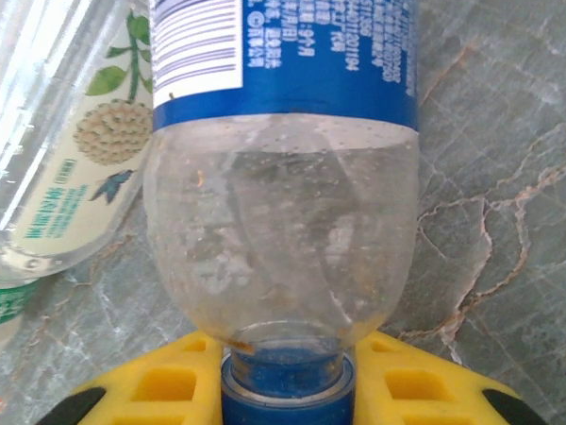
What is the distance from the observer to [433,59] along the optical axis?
10.2 cm

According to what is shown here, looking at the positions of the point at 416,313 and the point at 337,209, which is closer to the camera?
the point at 337,209

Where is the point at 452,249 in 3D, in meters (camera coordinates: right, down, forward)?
(0.047, 0.010, 0.100)

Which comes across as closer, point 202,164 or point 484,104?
point 202,164

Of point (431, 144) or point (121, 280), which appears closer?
point (431, 144)

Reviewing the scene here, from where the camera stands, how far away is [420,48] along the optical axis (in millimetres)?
104

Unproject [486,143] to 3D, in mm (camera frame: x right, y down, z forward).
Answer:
(55, -19, 97)

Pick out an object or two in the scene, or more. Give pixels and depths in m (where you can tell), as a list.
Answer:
- blue label (317, 58): 0.060 m
- floral-labelled clear bottle (72, 176)
- grey marbled tabletop (515, 176): 0.094 m

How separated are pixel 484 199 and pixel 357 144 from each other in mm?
54

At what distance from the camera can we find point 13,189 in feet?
0.32

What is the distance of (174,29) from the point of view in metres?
0.07

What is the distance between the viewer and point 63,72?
8.7 centimetres

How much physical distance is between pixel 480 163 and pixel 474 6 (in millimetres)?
43

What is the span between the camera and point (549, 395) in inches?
3.58

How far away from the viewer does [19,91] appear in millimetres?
88

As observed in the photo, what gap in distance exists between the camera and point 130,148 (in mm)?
107

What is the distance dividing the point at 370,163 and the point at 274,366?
0.131 ft

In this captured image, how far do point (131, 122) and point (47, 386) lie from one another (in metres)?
0.13
